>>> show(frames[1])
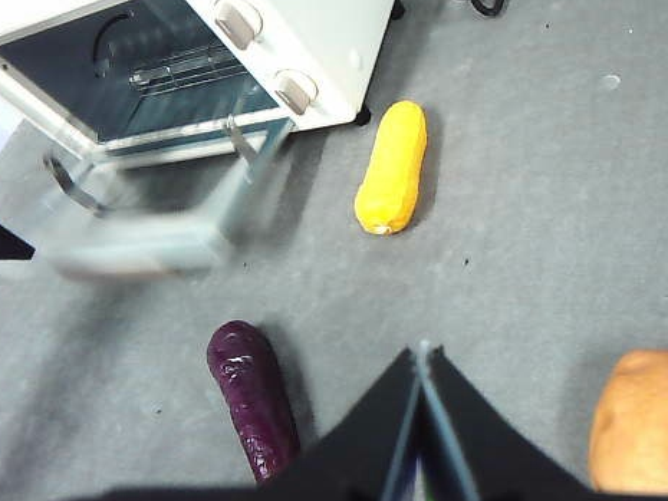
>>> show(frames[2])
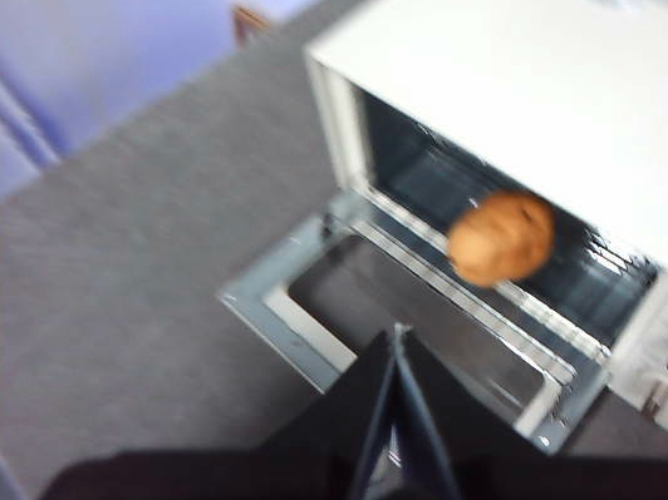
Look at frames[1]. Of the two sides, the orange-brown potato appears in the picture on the right.
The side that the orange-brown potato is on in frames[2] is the right.
